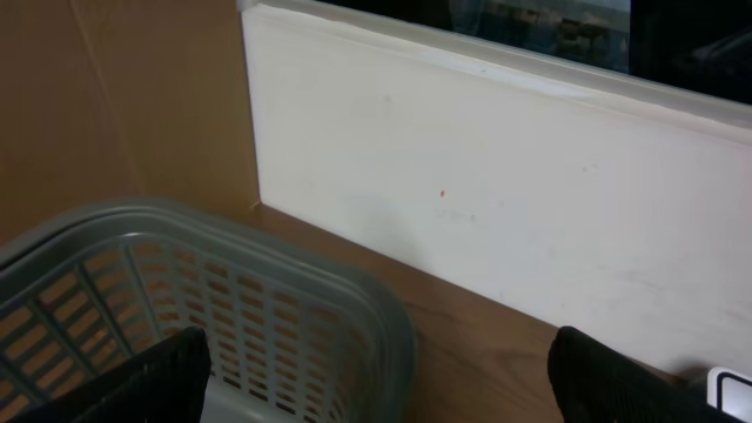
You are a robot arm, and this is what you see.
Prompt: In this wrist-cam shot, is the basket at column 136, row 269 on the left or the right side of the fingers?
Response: left

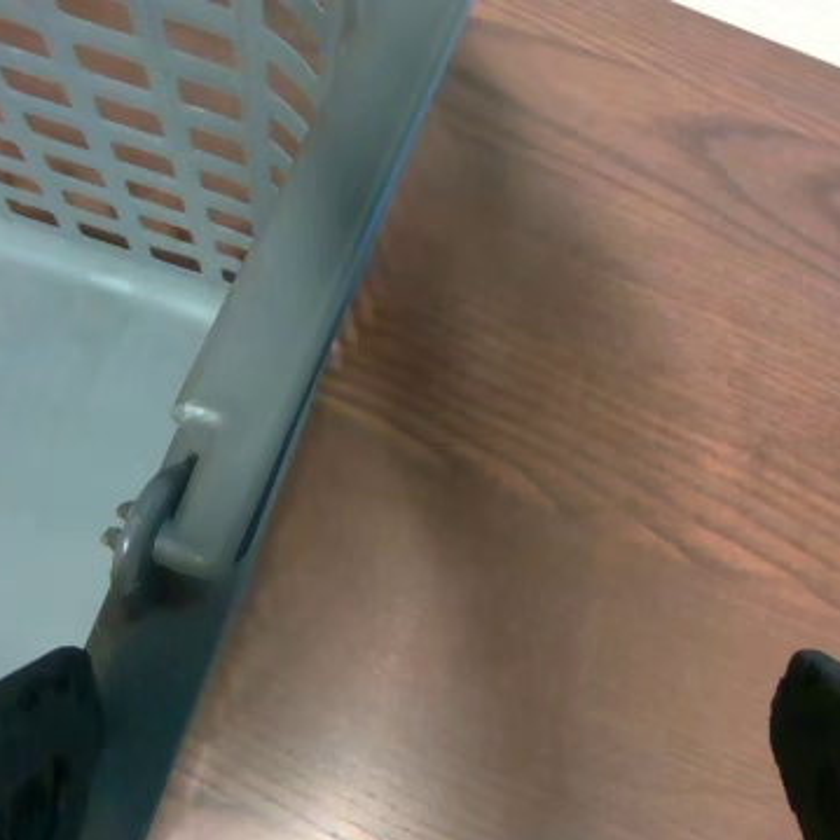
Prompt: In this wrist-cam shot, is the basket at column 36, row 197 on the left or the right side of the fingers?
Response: left

